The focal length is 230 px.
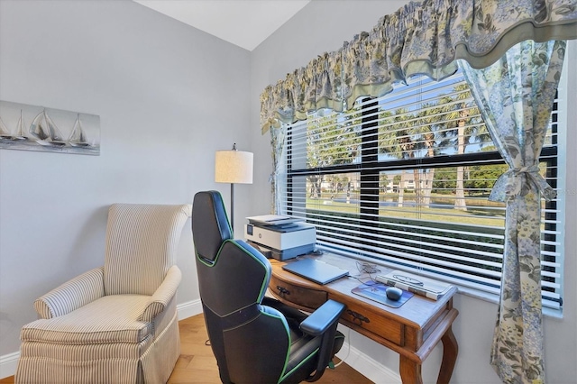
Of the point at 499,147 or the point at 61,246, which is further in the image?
the point at 61,246

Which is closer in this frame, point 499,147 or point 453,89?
point 499,147

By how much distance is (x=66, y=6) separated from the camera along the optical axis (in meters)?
1.74

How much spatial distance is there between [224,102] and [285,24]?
95 cm

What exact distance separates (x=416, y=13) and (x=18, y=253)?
9.45ft

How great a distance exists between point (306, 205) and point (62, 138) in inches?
77.7

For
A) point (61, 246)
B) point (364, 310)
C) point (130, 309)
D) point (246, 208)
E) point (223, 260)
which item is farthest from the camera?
point (246, 208)

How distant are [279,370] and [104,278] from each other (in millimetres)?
1579

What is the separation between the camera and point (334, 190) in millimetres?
1936

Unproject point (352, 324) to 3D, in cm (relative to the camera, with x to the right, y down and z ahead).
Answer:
(30, 61, 107)

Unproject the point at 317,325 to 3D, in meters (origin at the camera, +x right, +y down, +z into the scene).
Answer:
(0.11, 0.52, 0.89)

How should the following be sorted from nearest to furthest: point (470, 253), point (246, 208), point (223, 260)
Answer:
point (223, 260) → point (470, 253) → point (246, 208)

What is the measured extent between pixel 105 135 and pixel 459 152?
8.20ft

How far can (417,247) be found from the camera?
1.42 m

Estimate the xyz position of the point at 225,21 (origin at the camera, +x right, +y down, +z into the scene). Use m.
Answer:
(-0.59, -1.60, 2.18)

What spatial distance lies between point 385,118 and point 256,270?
4.41 feet

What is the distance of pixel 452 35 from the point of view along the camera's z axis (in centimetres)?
104

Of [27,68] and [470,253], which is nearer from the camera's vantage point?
[470,253]

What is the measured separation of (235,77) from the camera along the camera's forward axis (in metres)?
2.57

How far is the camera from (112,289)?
1720mm

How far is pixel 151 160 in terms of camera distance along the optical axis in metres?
2.09

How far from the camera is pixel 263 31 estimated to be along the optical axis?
2334mm

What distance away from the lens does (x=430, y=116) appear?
1.36m
